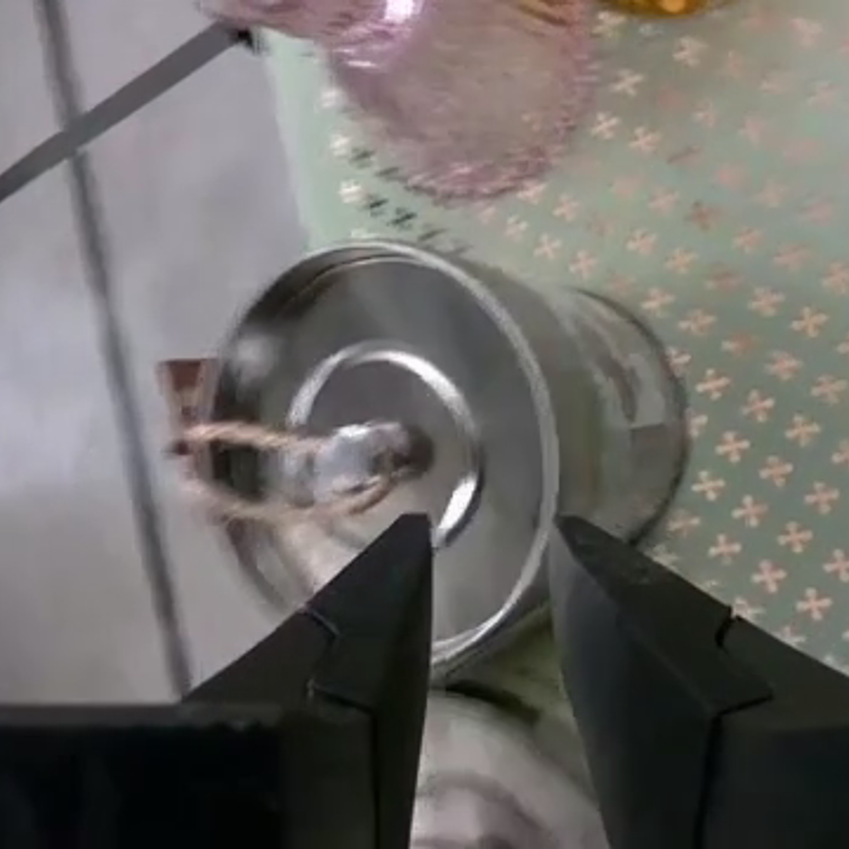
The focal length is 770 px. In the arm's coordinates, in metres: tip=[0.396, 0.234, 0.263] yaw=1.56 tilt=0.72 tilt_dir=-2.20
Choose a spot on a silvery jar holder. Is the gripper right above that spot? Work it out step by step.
Silvery jar holder: at (378, 449)
Where the gripper would land: (702, 522)
Offset right in the image ≈ -0.026 m
Offset up in the image ≈ 0.017 m
Image right, in the arm's axes = (cos(yaw), sin(yaw)) = (cos(1.56), sin(1.56)) = (0.011, 1.000)
Image up, in the arm's axes = (-sin(yaw), cos(yaw)) = (-1.000, 0.011)
Move = offset right · image right + offset up · image up = -0.026 · (0.011, 1.000) + 0.017 · (-1.000, 0.011) = (-0.017, -0.026) m
Target = tip + move = (0.396, 0.234) + (-0.017, -0.026) = (0.379, 0.208) m
Length of the move = √((-0.017)² + (-0.026)²) = 0.031 m
Lined up (within 0.02 m)? 0.031 ≥ 0.02, so no
